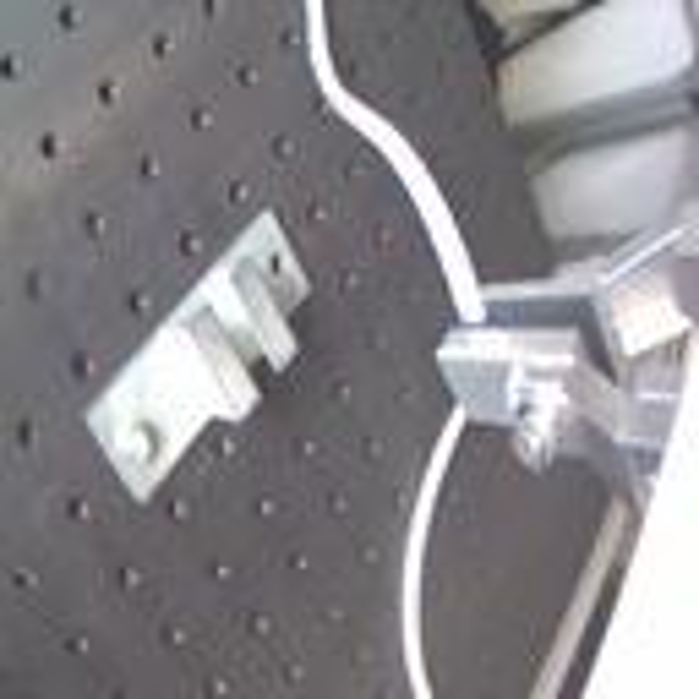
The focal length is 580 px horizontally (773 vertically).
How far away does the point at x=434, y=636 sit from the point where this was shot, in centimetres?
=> 27 cm or so.
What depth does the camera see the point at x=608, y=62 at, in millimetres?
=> Approximately 826 mm.
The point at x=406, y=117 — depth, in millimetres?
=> 258 mm.
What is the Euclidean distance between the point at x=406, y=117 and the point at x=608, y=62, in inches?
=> They're about 29 in apart.
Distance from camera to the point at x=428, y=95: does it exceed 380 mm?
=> No.
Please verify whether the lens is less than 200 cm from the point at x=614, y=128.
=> Yes.
